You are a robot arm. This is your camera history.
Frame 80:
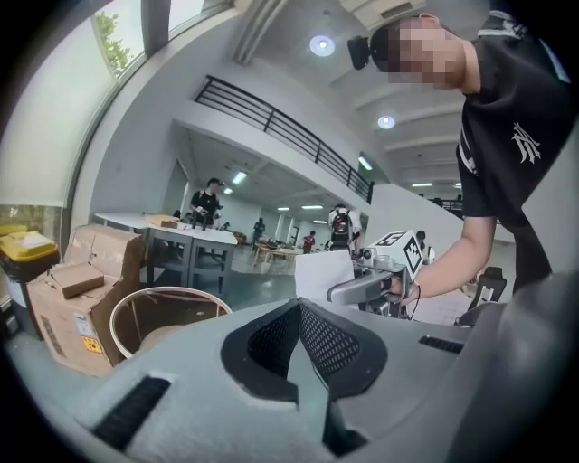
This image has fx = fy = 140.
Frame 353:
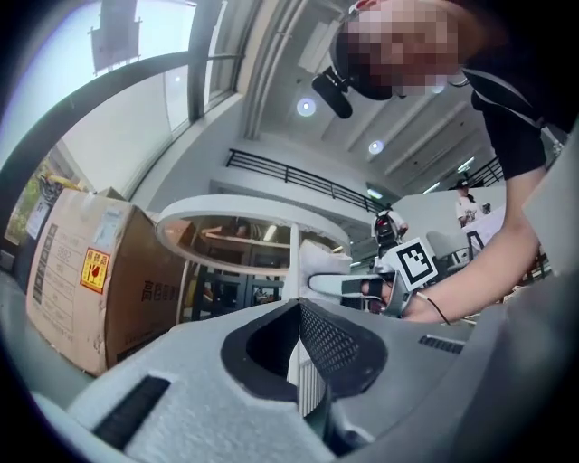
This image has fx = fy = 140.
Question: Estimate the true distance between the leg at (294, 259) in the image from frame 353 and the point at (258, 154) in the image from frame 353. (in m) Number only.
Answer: 4.23

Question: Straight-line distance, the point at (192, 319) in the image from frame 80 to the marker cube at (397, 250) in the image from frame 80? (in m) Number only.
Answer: 1.55

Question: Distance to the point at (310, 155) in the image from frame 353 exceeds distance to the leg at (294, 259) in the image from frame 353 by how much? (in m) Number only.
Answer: 4.22

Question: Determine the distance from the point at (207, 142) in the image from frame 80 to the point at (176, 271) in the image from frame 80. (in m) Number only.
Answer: 3.17

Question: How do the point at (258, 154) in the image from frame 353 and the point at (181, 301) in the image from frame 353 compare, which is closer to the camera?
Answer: point at (181, 301) in the image from frame 353

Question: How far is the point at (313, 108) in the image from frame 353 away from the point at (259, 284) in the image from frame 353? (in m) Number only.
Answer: 4.69

